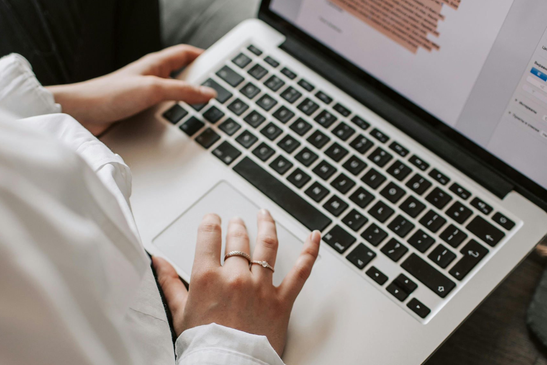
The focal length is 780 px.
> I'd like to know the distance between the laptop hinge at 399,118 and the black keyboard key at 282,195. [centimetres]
12.0 centimetres.
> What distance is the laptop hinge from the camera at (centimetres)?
64.1 centimetres.
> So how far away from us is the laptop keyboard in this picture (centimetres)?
61.8 centimetres.
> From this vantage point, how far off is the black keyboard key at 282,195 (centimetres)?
61.4 centimetres.
